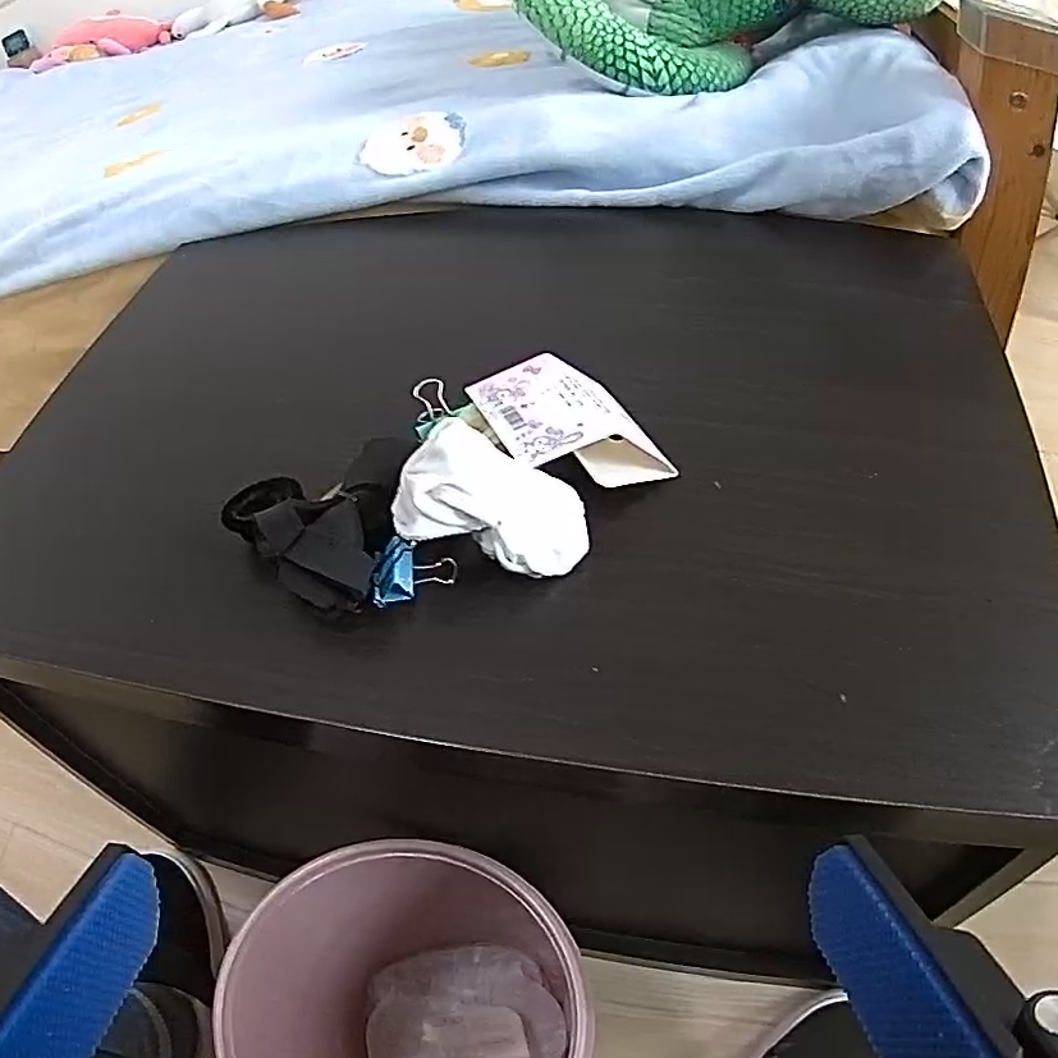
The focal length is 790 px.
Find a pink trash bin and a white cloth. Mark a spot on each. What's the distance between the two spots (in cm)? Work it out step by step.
Pink trash bin: pixel (353, 911), depth ≈ 48.1 cm
White cloth: pixel (461, 484), depth ≈ 27.6 cm
Offset across the image ≈ 24.4 cm
Depth offset = 48.1 − 27.6 = 20.5 cm
Distance = √(offset across the image² + depth offset²) = √(24.4² + 20.5²) = 31.9 cm
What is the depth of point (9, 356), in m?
0.74
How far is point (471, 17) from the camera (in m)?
0.82
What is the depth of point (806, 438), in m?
0.32
